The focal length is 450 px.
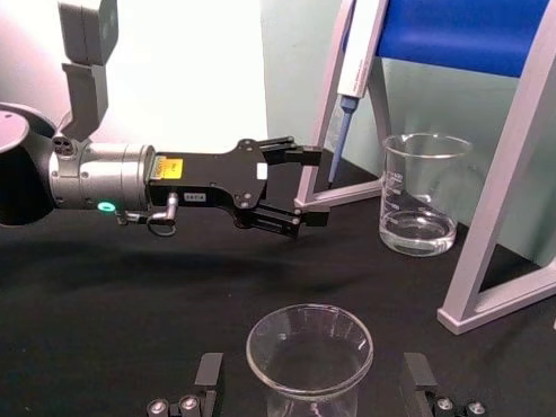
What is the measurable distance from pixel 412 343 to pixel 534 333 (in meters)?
0.107

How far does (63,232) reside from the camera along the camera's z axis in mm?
573

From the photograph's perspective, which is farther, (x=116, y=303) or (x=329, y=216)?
(x=329, y=216)

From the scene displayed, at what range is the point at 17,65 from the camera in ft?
2.981

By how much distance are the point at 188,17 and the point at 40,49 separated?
0.305 metres

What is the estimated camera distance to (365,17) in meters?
0.463

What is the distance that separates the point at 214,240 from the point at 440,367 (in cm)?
29.8

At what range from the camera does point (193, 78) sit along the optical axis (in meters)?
1.026

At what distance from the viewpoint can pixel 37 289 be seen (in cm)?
46.0

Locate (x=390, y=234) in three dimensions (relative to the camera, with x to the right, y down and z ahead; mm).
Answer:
(128, 30, 498)

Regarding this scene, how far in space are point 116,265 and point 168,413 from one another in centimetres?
39.0

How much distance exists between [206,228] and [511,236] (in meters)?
0.362

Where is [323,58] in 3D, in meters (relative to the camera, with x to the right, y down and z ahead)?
(0.081, -0.270, 0.803)

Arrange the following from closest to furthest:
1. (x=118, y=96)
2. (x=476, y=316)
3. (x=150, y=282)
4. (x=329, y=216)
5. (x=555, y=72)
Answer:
1. (x=555, y=72)
2. (x=476, y=316)
3. (x=150, y=282)
4. (x=329, y=216)
5. (x=118, y=96)

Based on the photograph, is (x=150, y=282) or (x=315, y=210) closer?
(x=315, y=210)

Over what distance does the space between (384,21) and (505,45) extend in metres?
0.163

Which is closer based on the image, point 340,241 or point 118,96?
point 340,241

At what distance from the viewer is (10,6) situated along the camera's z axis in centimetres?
86.3

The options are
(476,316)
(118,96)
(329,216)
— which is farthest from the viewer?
(118,96)

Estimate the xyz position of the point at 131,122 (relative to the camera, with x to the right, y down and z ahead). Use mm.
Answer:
(-332, -196, 1026)

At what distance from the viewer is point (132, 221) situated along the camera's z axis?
1.275 ft

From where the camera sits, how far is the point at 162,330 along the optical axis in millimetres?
390

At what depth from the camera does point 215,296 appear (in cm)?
43.2
